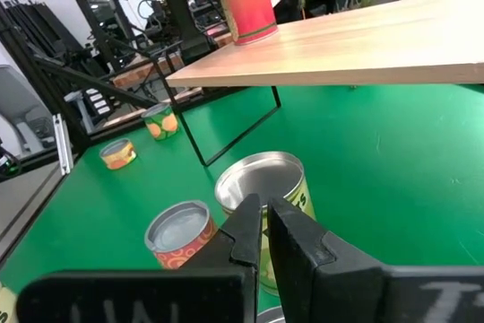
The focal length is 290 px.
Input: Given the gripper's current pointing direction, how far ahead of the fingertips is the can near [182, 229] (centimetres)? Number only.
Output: 13.4
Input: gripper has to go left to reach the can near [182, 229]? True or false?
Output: True
